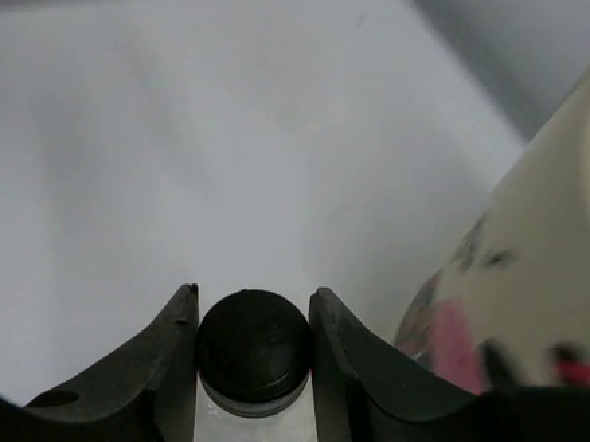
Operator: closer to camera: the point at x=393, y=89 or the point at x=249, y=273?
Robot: point at x=249, y=273
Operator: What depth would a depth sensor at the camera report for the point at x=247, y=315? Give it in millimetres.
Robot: 129
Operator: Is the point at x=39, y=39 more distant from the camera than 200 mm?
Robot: yes
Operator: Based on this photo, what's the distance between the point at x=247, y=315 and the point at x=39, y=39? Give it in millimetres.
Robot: 513
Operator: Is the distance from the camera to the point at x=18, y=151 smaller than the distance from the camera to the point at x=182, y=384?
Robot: no
